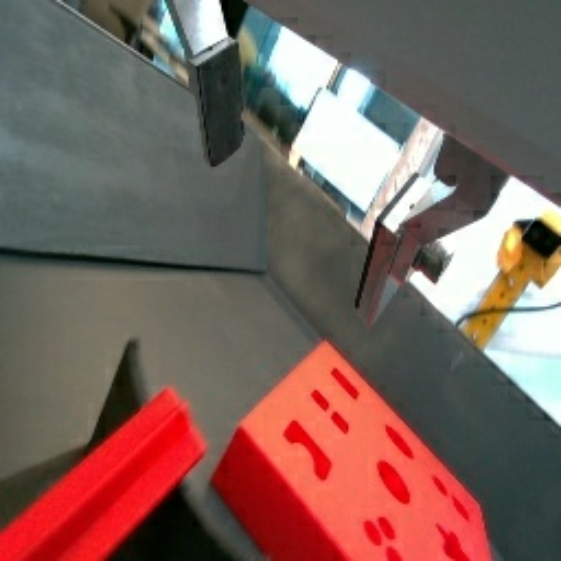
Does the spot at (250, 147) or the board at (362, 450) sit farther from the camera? the spot at (250, 147)
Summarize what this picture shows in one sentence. A tilted wrist-camera view shows a red block with shaped cutouts and another red piece inside a dark grey enclosure, with gripper fingers at the top and a bright, cluttered room beyond.
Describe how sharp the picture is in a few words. Slightly blurry and low resolution
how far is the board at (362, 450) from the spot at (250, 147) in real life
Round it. 47 centimeters
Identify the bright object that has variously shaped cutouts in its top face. A red block with cutouts
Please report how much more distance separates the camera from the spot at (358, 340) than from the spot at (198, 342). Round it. 19 centimeters
